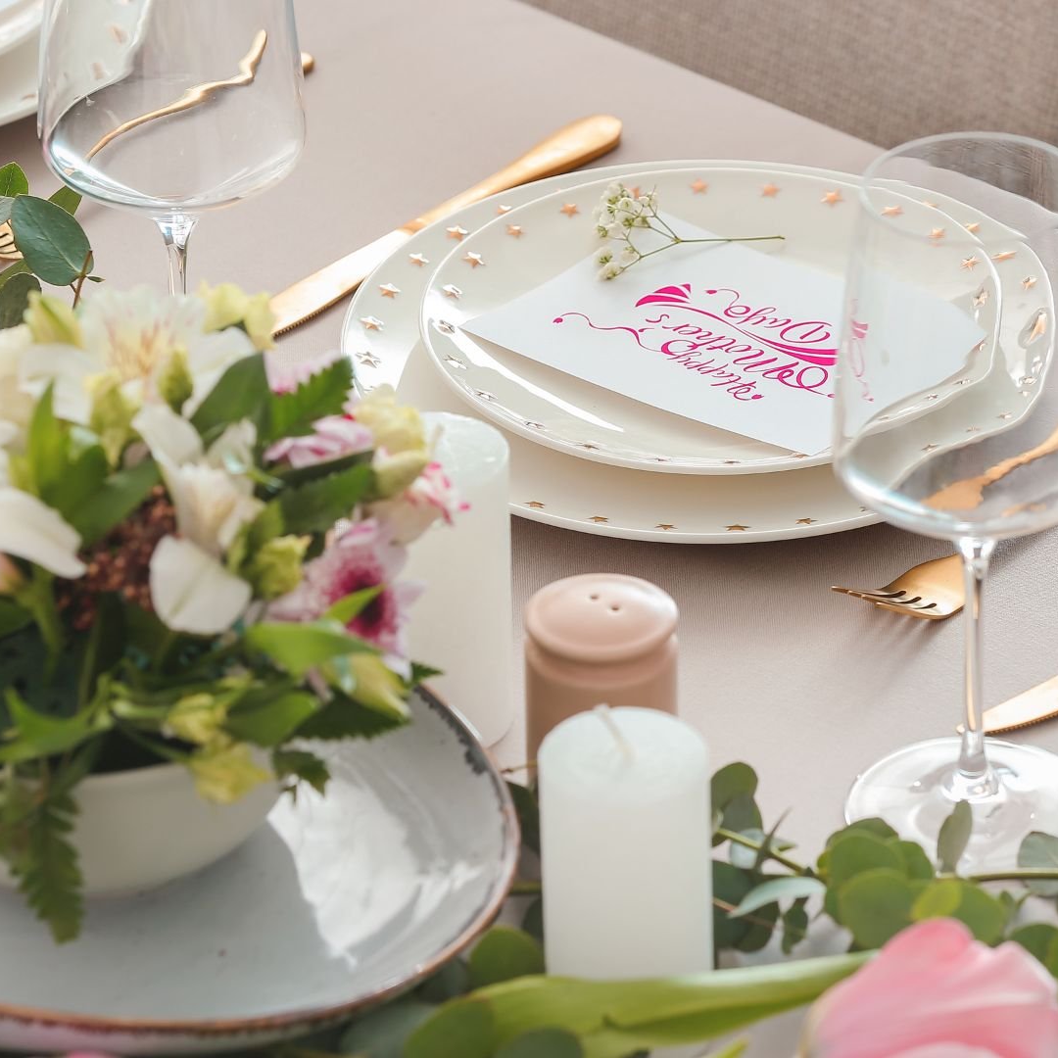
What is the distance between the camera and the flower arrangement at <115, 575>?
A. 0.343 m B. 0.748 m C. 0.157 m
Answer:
B.
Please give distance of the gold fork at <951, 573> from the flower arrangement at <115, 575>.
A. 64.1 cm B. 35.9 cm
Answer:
B.
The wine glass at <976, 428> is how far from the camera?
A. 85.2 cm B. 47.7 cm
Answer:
A.
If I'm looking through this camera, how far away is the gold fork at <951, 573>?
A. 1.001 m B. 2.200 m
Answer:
A.
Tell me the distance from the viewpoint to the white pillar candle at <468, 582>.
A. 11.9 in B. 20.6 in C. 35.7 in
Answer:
C.
